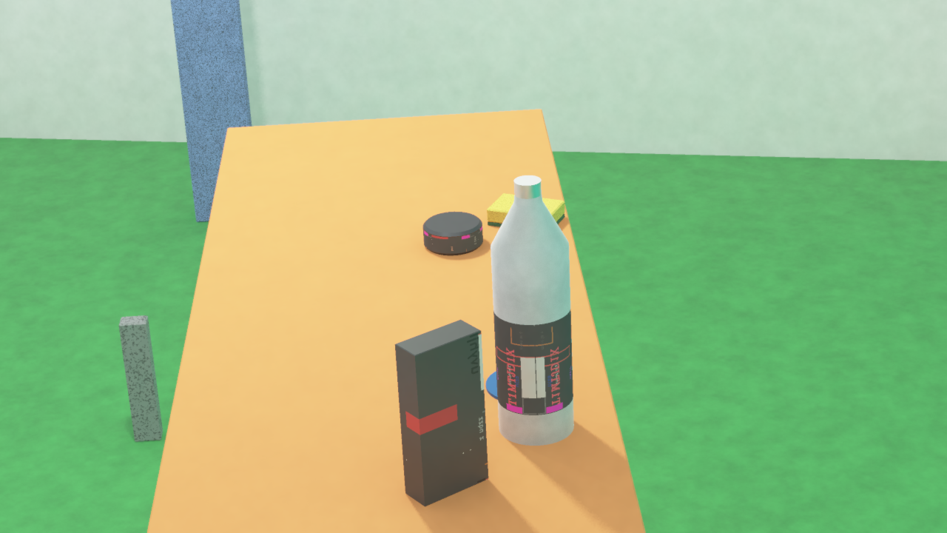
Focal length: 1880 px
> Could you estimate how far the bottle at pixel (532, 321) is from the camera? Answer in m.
Maybe 2.09 m.
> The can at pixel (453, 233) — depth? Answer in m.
The depth is 2.64 m.
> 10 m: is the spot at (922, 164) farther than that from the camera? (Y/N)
N.
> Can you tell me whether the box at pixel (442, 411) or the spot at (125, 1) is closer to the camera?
It's the box at pixel (442, 411).
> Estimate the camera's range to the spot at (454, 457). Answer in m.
It's roughly 2.05 m from the lens.
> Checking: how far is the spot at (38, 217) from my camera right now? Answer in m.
Roughly 5.30 m from the viewpoint.
